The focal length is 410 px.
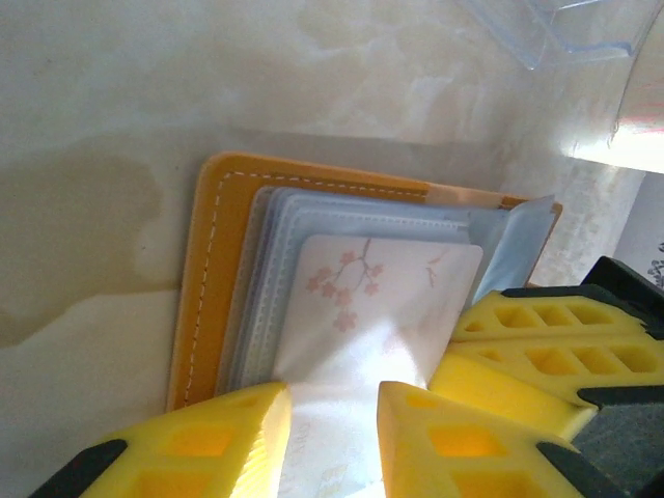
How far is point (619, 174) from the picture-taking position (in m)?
0.36

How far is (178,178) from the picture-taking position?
6.9 centimetres

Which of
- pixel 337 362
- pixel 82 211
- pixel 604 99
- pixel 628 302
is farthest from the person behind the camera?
pixel 604 99

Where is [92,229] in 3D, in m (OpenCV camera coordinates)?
(-0.036, -0.003, 0.062)

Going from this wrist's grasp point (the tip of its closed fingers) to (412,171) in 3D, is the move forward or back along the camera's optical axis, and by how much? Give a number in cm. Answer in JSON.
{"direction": "forward", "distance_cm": 2.6}

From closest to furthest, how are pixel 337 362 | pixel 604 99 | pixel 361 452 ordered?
pixel 337 362 < pixel 361 452 < pixel 604 99

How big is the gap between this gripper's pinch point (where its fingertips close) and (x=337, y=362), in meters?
0.009

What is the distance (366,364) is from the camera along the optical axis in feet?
0.33

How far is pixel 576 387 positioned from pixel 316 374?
6.5cm

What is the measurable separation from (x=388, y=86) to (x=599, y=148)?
0.796 feet

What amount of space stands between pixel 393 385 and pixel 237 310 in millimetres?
37

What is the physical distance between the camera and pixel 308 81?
8.2cm

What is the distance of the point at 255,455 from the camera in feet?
0.21

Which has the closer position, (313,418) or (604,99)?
(313,418)

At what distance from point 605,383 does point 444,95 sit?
0.09 metres

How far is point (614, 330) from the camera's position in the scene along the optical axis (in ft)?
0.39

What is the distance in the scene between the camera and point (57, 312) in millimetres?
62

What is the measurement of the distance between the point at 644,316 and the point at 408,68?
107mm

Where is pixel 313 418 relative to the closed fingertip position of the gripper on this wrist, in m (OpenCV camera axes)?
(-0.004, 0.006, 0.005)

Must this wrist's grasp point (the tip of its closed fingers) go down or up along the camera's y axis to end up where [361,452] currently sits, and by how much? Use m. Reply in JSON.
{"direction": "down", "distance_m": 0.024}

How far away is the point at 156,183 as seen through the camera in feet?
0.22

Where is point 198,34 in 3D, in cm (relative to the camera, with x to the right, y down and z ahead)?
(-2.0, -3.4, 6.4)

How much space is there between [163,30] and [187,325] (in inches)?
1.96

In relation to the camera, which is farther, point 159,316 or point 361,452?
point 361,452

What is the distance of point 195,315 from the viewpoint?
77 millimetres

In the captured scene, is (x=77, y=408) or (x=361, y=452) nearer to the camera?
(x=77, y=408)

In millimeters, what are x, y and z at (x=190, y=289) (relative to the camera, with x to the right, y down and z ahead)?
(-25, 7, 75)
